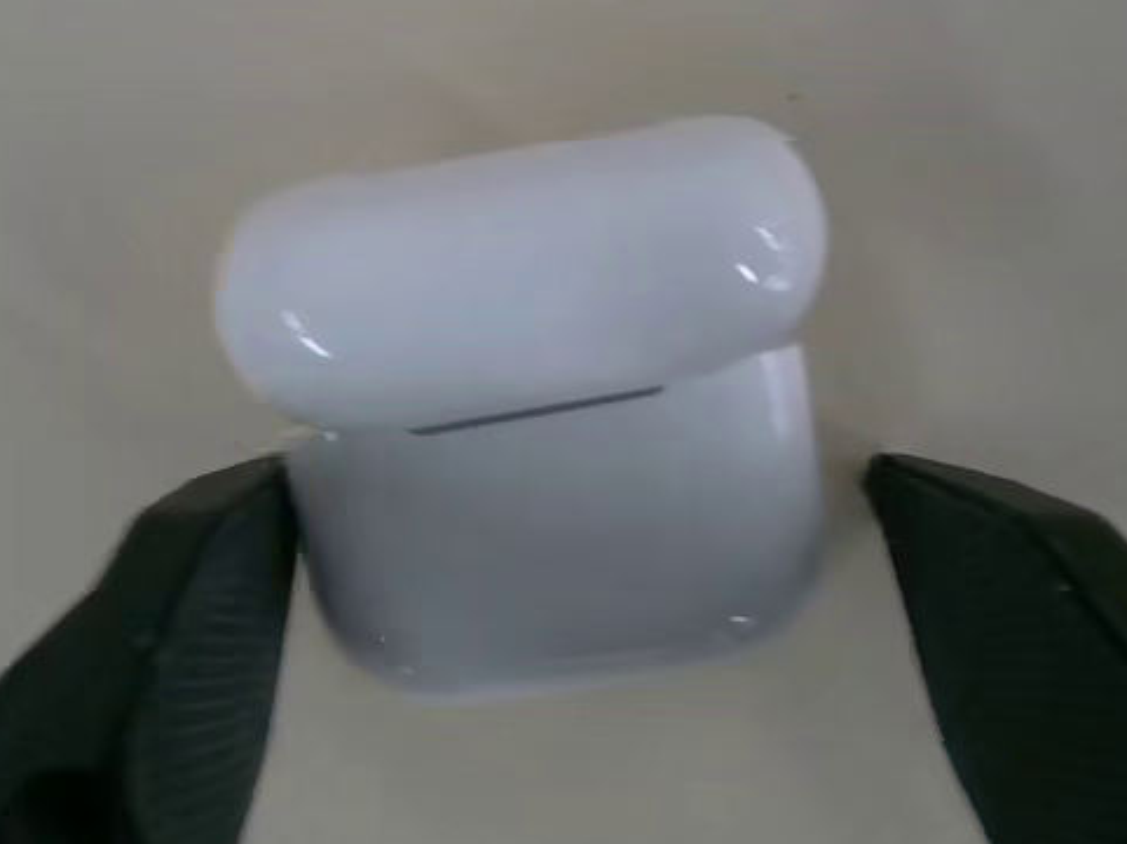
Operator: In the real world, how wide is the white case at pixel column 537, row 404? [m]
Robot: Just about 0.049 m.
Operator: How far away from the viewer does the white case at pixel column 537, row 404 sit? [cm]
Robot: 7.8 cm, roughly.
